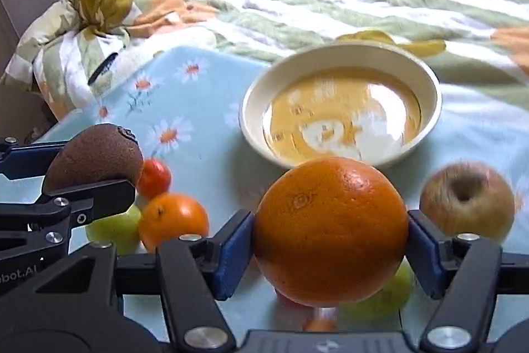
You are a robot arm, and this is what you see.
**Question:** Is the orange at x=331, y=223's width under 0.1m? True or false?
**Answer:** true

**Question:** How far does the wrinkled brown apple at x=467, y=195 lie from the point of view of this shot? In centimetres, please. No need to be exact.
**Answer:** 27cm

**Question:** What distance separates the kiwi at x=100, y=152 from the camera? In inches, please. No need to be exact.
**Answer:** 7in

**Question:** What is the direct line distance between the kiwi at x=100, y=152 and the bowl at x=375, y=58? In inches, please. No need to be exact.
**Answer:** 13in

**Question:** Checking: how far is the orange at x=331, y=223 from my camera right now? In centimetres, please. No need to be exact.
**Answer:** 12cm

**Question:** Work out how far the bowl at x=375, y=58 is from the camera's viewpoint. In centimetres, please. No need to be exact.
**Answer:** 46cm

